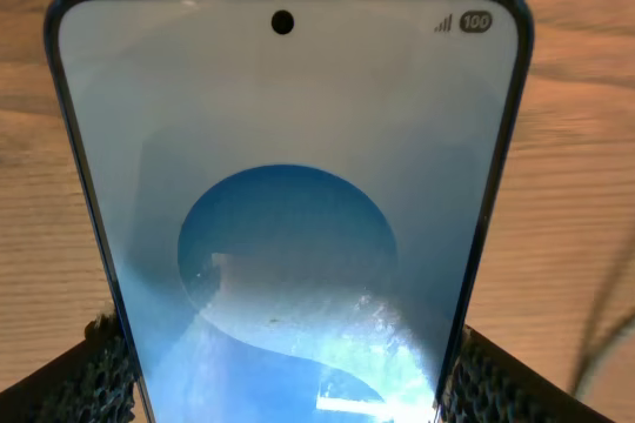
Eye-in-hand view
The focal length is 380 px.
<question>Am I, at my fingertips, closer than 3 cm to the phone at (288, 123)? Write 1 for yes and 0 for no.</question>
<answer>0</answer>
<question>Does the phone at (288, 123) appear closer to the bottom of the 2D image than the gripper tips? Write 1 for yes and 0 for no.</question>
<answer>0</answer>
